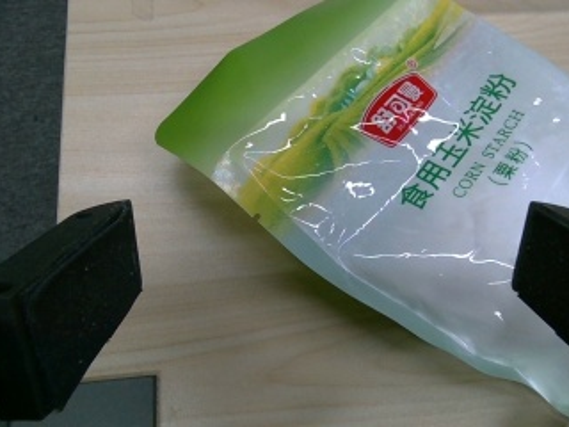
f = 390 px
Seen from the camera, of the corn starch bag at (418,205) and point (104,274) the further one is the corn starch bag at (418,205).
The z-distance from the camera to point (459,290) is five inches.
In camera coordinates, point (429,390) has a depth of six inches.
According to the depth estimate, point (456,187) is six inches from the camera.
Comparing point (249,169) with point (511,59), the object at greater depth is point (511,59).
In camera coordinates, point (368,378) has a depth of six inches.
